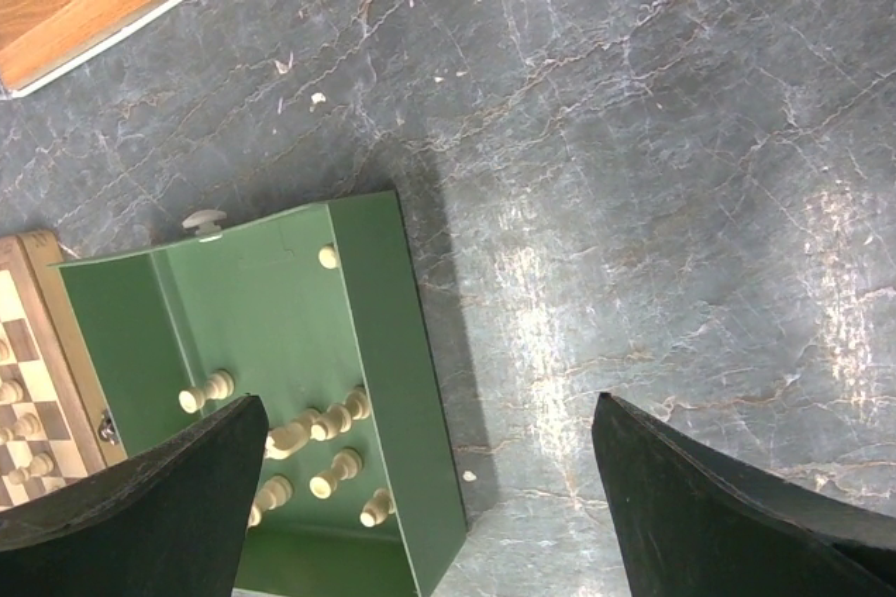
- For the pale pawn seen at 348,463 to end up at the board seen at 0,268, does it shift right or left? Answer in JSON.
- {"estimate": "left"}
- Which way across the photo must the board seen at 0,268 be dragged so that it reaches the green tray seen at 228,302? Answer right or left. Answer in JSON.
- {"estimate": "right"}
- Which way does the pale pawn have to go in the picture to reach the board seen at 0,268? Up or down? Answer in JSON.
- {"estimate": "up"}
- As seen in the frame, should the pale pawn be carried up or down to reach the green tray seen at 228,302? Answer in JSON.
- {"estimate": "up"}
